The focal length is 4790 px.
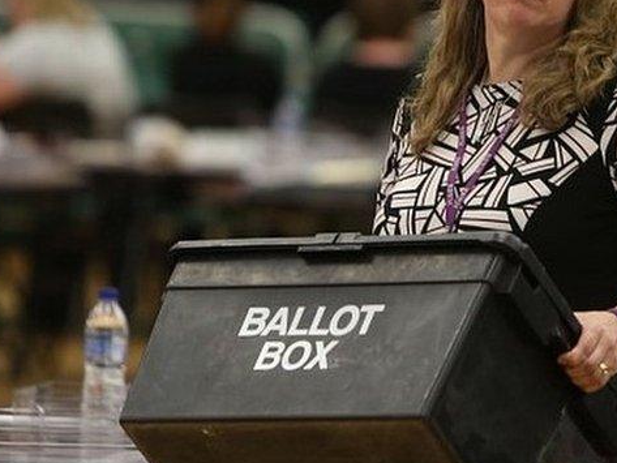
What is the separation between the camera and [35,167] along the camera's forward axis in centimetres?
1770

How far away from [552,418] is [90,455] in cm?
134

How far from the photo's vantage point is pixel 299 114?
866 inches

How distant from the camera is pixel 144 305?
2258 cm

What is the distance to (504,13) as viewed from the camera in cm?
624

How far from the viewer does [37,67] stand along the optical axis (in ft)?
71.1

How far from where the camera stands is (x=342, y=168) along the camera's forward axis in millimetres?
19080

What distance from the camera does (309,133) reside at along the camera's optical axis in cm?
2082

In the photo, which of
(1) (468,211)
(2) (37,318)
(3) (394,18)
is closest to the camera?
(1) (468,211)

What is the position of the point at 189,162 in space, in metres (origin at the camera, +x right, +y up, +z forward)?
(-0.49, 0.29, 19.83)

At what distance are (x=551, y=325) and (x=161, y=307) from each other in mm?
580

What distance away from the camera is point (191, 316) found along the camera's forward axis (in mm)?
5631

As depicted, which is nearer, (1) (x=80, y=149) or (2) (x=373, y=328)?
(2) (x=373, y=328)

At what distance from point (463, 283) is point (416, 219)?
3.14ft

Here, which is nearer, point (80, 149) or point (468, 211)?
point (468, 211)

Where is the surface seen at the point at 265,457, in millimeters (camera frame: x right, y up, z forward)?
(-48, -252, 5340)

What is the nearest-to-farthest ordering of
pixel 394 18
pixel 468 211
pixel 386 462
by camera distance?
pixel 386 462 < pixel 468 211 < pixel 394 18

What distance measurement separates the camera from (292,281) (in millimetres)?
5550

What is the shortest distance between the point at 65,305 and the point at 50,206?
37.2 inches

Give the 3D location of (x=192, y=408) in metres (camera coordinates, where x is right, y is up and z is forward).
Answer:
(-0.13, -0.20, 5.39)

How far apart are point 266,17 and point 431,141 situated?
2319cm

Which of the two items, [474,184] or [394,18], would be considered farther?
[394,18]

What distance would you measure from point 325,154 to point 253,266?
45.9ft
